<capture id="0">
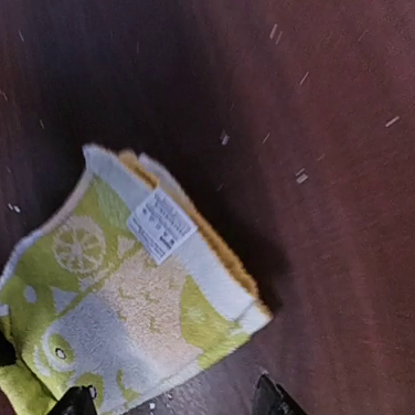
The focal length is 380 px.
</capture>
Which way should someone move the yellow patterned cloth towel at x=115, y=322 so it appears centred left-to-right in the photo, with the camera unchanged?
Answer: right
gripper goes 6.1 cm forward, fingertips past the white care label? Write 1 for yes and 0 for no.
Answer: 0
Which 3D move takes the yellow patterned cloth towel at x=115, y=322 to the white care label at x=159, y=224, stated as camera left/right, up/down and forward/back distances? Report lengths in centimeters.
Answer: right by 2.9 / up by 6.4 / back by 1.6
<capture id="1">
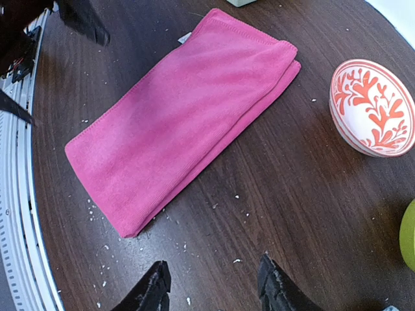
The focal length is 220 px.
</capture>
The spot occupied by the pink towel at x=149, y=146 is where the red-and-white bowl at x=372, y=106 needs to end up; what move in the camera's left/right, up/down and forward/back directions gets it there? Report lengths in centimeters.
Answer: left by 26.8 / down by 5.0 / forward by 2.5
